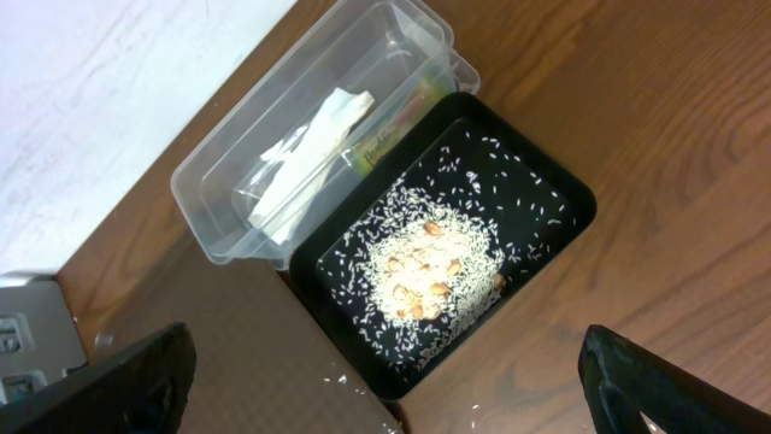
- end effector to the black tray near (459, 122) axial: 36.0 cm
